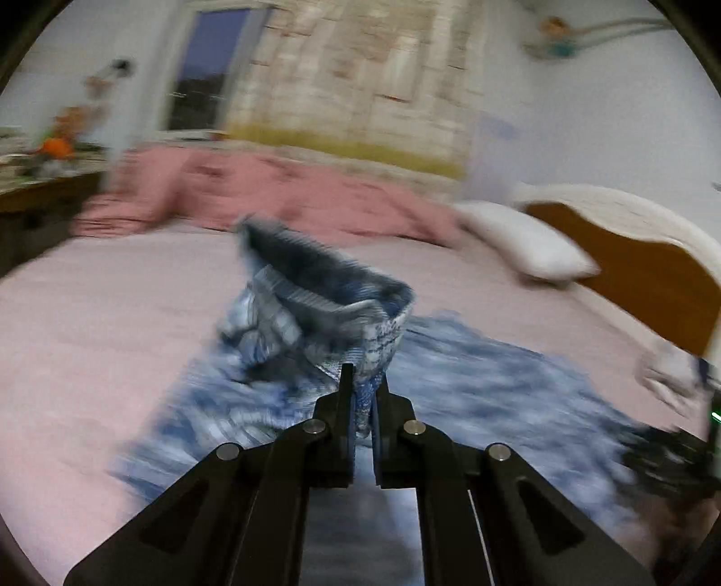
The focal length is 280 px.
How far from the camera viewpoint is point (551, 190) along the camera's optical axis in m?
1.090

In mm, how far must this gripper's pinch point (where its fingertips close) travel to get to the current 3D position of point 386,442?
61

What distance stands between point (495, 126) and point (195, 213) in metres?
1.544

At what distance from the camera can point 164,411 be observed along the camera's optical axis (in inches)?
8.07

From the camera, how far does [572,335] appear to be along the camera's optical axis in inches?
22.58

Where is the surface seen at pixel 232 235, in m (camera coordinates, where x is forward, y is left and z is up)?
(0.784, 0.395, 0.206)

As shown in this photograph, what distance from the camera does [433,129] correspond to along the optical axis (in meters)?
1.059

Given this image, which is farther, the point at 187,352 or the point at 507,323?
the point at 507,323

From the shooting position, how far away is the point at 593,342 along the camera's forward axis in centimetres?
55.3

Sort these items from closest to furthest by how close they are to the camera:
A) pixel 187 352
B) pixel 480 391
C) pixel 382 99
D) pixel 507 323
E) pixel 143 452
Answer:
1. pixel 143 452
2. pixel 187 352
3. pixel 480 391
4. pixel 507 323
5. pixel 382 99

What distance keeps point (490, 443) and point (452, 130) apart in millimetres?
1297

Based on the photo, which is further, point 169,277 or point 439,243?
point 439,243

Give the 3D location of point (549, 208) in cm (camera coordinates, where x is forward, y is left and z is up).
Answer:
(109.5, -96.7, 47.1)

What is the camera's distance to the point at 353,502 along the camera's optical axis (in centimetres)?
17.0

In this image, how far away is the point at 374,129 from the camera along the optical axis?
1.082 m

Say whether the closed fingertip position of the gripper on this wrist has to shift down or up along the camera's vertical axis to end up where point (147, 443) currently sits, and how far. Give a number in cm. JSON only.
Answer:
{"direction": "down", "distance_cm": 9.1}

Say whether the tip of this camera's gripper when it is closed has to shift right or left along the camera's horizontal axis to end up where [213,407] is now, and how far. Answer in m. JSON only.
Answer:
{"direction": "left", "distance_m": 0.137}

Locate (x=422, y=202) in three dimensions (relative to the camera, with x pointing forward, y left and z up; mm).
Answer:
(1136, -278, 434)

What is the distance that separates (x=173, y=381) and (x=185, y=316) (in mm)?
152

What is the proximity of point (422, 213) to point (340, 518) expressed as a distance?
3.729 ft

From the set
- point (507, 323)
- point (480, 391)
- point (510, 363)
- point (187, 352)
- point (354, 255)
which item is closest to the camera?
point (187, 352)

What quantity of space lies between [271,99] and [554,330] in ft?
4.497

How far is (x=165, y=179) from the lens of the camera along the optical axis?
692mm

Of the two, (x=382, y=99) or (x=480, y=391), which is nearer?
(x=480, y=391)

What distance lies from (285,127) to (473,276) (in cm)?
98.2

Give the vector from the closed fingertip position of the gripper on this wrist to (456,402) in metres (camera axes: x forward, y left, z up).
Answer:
(0.174, -0.118, -0.088)

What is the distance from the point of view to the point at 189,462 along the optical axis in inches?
6.63
